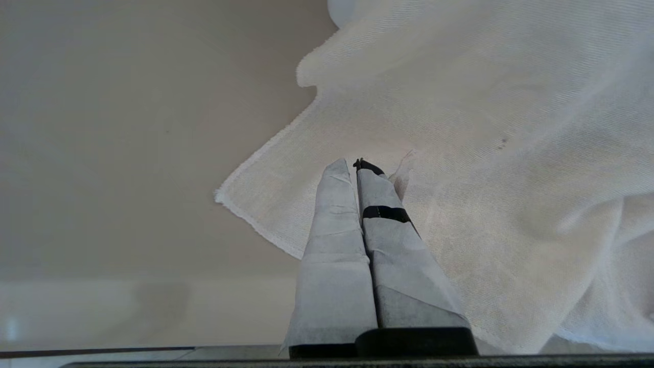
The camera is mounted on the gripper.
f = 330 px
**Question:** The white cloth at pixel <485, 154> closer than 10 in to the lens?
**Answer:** yes

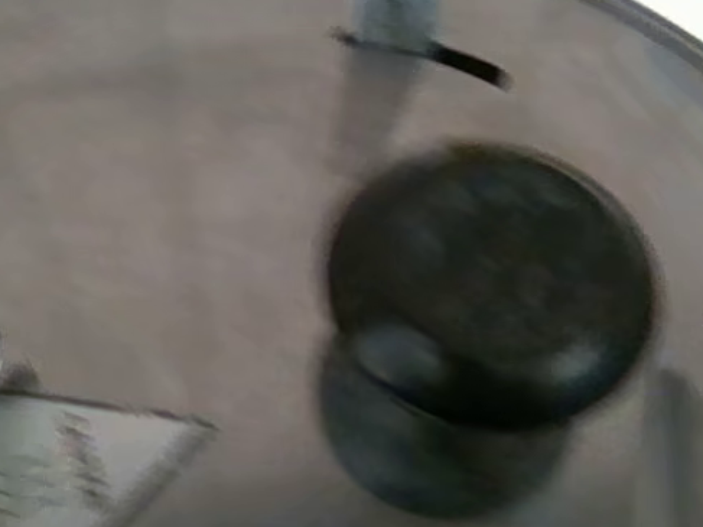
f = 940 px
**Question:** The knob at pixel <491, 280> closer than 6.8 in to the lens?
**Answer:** yes

